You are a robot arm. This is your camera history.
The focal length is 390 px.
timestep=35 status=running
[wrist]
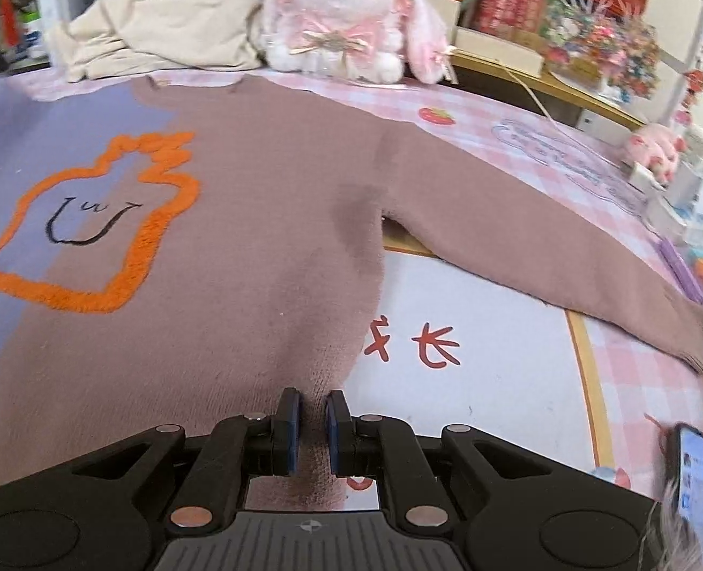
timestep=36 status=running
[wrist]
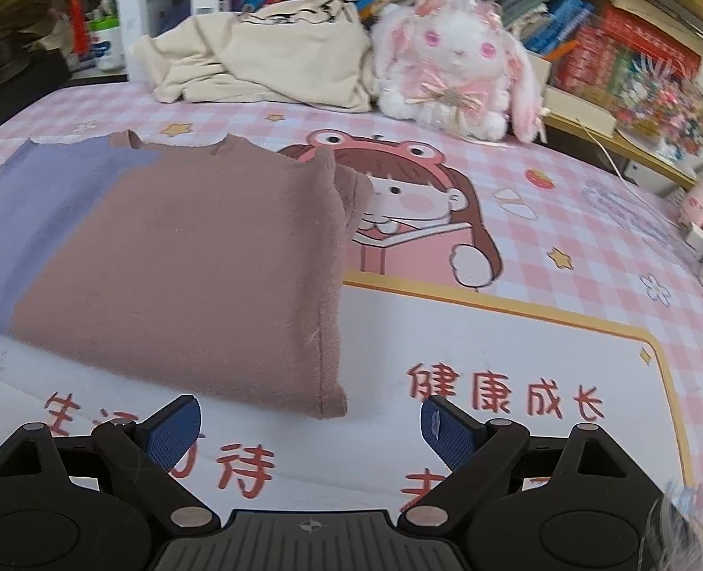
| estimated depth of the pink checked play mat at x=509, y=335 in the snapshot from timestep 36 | 25 cm |
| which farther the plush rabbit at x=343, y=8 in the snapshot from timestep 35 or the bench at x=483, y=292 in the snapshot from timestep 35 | the plush rabbit |
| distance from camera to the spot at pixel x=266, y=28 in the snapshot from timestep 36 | 44 cm |
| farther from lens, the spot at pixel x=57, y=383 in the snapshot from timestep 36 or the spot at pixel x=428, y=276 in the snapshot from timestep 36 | the spot at pixel x=428, y=276 in the snapshot from timestep 36 |
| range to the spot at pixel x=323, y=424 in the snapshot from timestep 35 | 14 cm |
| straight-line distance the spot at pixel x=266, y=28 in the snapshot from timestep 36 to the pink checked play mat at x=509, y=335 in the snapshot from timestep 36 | 47 cm |
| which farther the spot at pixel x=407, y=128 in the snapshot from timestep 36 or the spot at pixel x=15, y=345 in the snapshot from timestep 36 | the spot at pixel x=407, y=128 in the snapshot from timestep 36 |
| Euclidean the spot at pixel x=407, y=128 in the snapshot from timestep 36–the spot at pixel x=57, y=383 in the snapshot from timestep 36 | 42 cm |
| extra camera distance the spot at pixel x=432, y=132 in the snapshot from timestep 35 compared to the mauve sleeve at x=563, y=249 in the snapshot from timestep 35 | 9 cm |
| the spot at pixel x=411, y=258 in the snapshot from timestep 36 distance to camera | 29 cm |
